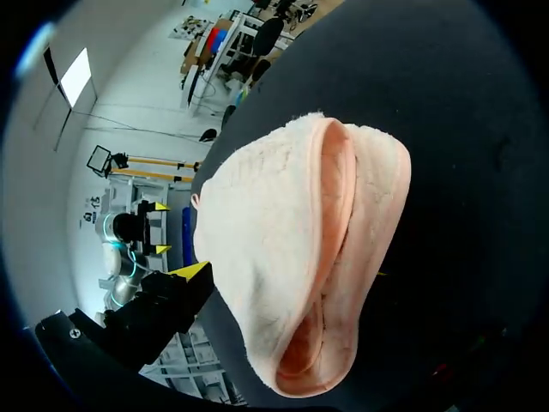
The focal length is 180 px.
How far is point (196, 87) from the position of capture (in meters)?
1.62

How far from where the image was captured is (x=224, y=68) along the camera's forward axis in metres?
2.14

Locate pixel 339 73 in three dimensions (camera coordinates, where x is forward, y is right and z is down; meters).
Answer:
(0.108, 0.047, -0.101)

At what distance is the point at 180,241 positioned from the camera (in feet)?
7.03

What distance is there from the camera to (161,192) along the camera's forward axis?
2.01 metres

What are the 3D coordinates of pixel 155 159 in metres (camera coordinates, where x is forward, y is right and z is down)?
(1.921, -1.611, -0.583)

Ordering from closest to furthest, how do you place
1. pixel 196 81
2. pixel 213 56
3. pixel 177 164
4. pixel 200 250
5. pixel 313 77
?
1. pixel 313 77
2. pixel 200 250
3. pixel 213 56
4. pixel 196 81
5. pixel 177 164

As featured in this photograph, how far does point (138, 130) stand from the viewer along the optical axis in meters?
1.76

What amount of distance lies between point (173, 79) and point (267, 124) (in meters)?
3.10

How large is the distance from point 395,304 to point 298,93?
183 millimetres

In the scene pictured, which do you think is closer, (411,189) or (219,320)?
(411,189)

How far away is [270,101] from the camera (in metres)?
0.20

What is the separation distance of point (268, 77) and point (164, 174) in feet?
7.57

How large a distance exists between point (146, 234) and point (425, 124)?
1.896 ft

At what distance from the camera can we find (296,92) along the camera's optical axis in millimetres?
153

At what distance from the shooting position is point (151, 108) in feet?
6.07

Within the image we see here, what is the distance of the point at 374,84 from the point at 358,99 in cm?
1.6

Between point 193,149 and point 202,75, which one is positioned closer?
point 202,75

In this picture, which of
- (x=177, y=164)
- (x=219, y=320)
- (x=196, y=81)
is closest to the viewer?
(x=219, y=320)

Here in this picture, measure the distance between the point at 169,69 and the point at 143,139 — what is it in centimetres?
137.8

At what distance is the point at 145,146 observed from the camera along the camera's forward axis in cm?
183.5

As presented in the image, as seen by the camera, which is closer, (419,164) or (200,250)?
(419,164)

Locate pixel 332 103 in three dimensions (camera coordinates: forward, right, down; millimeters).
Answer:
(116, 40, -75)
